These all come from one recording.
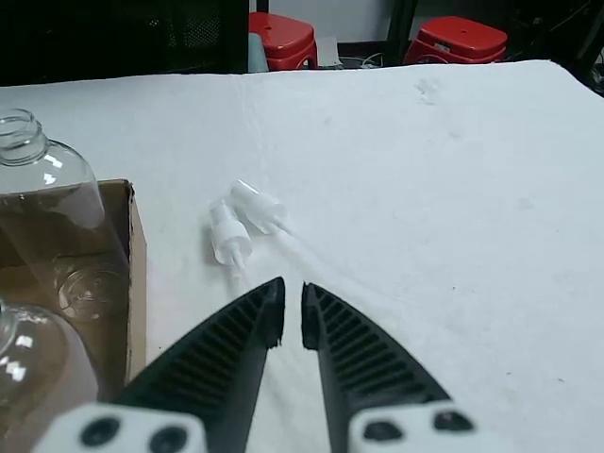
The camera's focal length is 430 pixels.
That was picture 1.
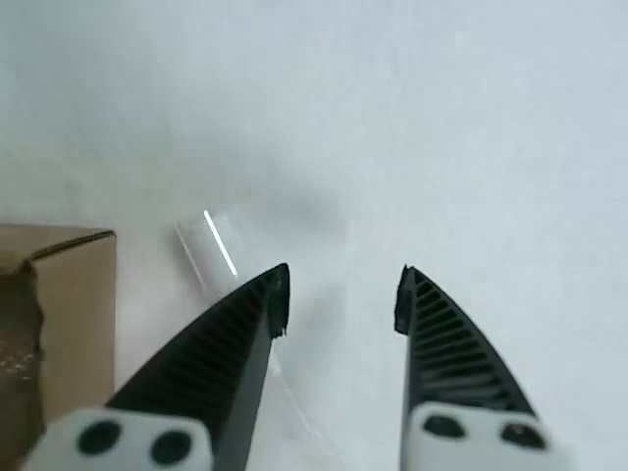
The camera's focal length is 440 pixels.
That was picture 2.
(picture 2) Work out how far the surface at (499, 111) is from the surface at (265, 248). 11.8 cm.
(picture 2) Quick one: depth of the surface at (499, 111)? 19.5 cm.
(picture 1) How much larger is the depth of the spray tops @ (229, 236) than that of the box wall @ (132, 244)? 5.4 cm.
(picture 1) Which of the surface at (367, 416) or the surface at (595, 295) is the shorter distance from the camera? The surface at (367, 416).
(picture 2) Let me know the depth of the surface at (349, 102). 18.9 cm.
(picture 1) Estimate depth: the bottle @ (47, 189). 18.0 cm.
